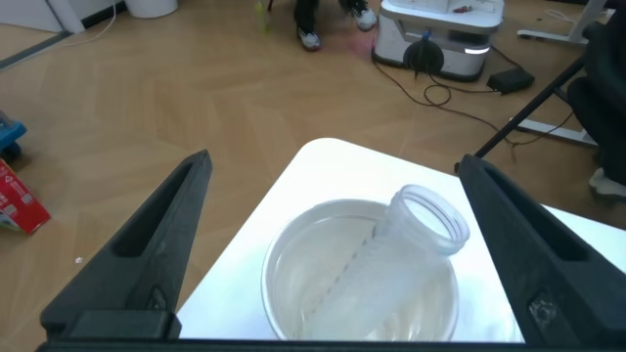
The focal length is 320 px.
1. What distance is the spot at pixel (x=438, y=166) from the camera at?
about 123.6 centimeters
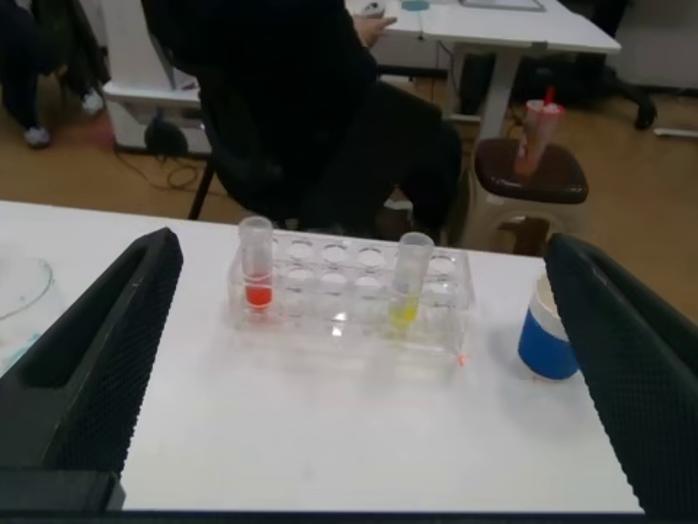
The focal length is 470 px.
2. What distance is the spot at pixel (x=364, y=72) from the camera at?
about 98.6 centimeters
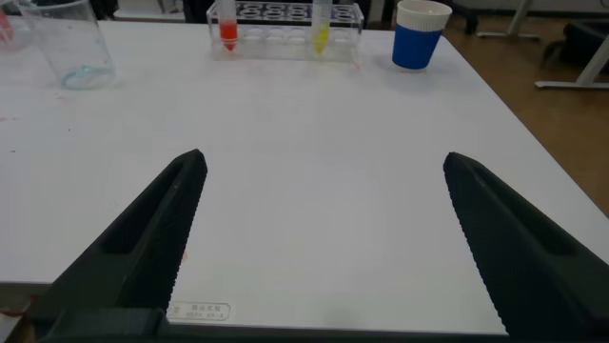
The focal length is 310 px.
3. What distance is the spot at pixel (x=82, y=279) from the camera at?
about 7.5 centimeters
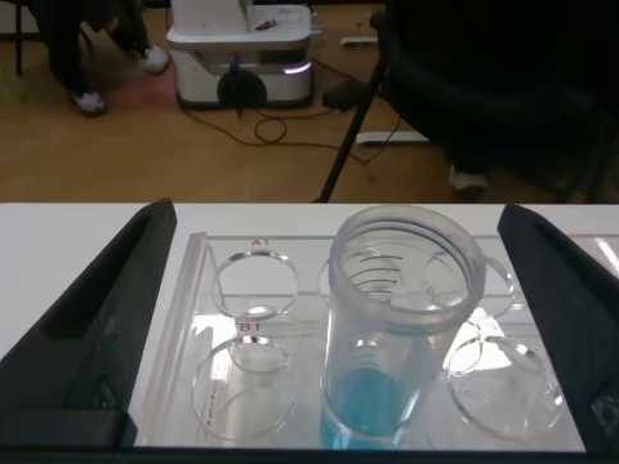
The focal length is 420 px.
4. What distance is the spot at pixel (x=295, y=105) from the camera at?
about 175.1 centimeters
